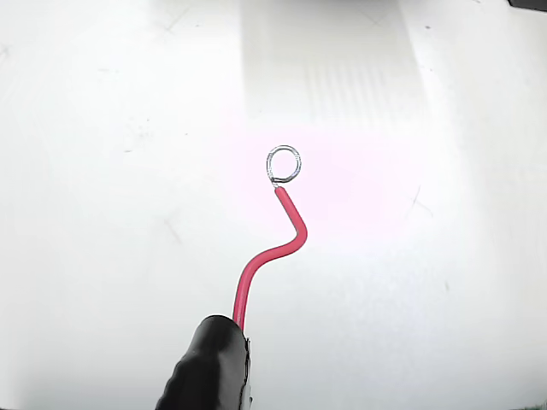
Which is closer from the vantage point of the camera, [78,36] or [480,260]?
[480,260]

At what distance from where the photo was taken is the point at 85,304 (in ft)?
0.795

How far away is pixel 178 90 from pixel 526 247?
187 millimetres

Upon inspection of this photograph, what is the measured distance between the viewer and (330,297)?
243mm

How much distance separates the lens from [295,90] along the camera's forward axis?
28.9 centimetres

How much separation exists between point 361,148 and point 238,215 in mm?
66

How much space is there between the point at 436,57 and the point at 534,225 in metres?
0.105

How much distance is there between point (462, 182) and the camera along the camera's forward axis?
266 millimetres

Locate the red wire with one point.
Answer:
(271, 253)

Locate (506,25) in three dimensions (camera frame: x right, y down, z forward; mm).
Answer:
(129, -108, 311)

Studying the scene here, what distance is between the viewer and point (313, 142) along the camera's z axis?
0.276 metres

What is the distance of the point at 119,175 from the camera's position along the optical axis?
0.886 ft

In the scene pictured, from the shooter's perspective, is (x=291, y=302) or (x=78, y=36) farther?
(x=78, y=36)

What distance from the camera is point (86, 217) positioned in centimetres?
26.1

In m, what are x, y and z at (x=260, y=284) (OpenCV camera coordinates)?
(-0.012, 0.032, 0.246)

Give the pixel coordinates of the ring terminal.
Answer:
[284,164]

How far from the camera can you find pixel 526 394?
8.71 inches

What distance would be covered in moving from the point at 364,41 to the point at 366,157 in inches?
2.88
